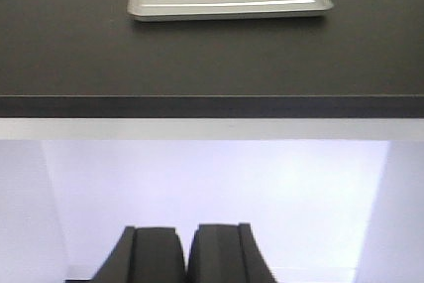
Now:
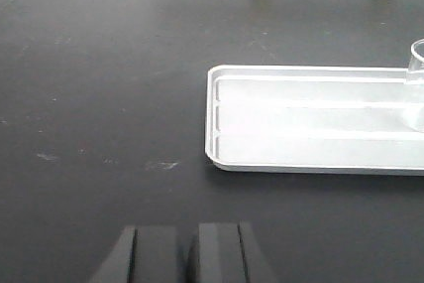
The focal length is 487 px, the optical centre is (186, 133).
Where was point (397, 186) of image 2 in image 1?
[244, 24]
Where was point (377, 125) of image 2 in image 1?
out of view
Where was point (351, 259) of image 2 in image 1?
[209, 51]
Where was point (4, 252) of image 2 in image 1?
[9, 56]
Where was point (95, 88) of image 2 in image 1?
out of view
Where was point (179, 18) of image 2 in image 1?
out of view
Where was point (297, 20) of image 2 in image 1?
out of view
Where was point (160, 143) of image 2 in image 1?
[102, 12]
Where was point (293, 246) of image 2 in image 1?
[178, 48]
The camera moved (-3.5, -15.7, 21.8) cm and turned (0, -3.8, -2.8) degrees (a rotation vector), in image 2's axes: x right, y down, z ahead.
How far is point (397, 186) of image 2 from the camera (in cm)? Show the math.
In image 1: (244, 24)
Lens distortion: small
With the camera's turn undone = (244, 24) rotated by (0, 3.8, 2.8) degrees = (282, 27)
Disparity in y = 27 - 186 = -159 px
Pixels from centre = 27 - 133 = -106 px
Depth = (focal length * move down - pixels from centre * move ahead) / disparity = (487 * (-15.7) - (-106) * 21.8) / (-159) = (-7645.9 - (-2310.8)) / (-159) = -5335.1 / (-159) = 33.6 cm
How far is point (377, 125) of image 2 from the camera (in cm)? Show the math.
In image 1: out of view, so can't triangulate
Depth: about 39.1 cm
